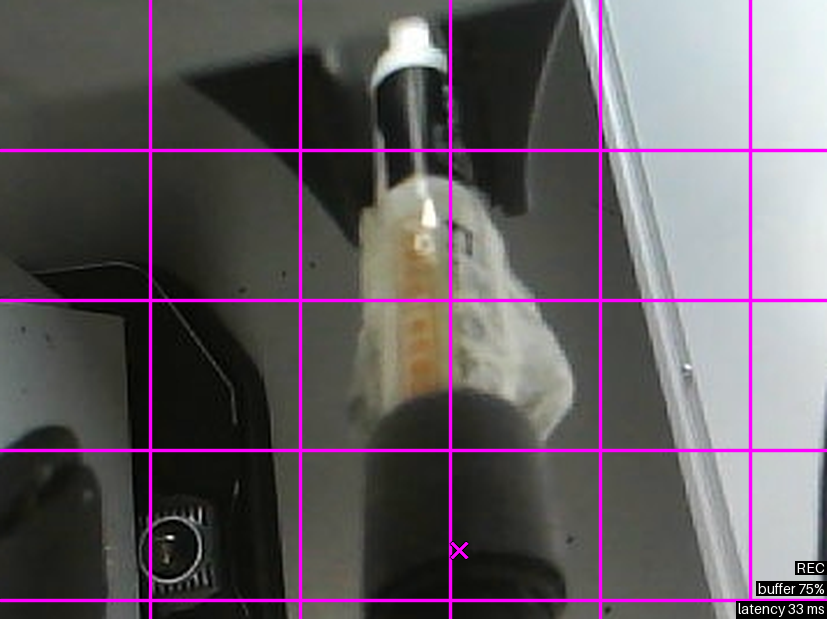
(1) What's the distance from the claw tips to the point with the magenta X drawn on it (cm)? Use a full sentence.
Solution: The point with the magenta X drawn on it lies roughly 1.4 centimeters from the fingertips.
